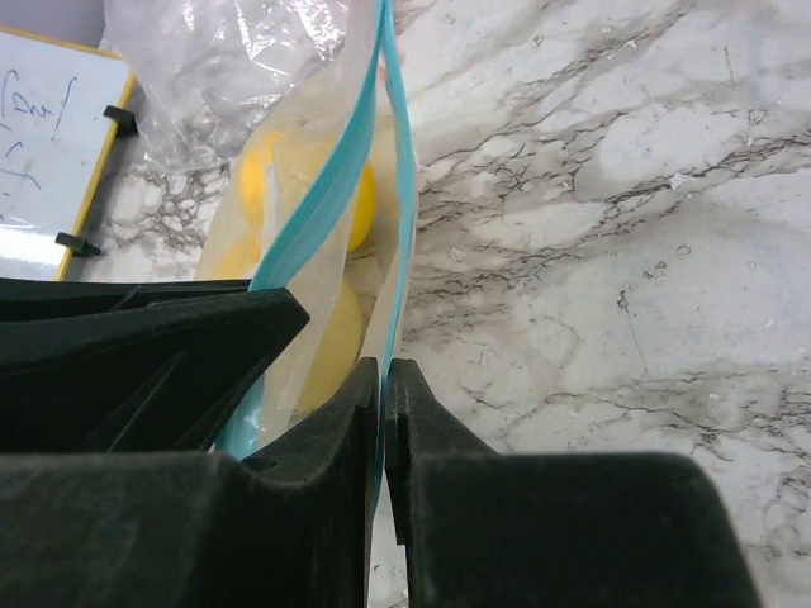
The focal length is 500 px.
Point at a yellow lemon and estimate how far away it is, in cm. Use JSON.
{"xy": [368, 195], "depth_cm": 32.2}
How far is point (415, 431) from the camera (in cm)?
8.9
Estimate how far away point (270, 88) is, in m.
0.446
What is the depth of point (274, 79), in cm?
44.8
